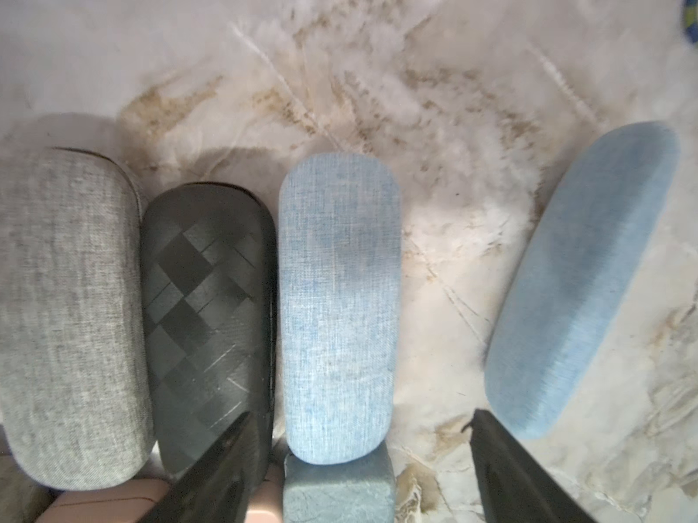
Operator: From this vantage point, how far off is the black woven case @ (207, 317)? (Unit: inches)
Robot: 5.5 in, roughly.
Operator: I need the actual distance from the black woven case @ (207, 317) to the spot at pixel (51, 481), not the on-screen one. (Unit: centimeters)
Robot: It's about 11.7 cm.
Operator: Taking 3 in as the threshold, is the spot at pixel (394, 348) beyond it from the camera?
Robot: yep
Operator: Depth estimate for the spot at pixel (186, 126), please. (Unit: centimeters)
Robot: Its depth is about 15.7 cm.
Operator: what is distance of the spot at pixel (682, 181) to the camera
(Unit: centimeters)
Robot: 18.0 cm, roughly.
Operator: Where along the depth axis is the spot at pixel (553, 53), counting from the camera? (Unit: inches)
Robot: It's roughly 6.3 in from the lens.
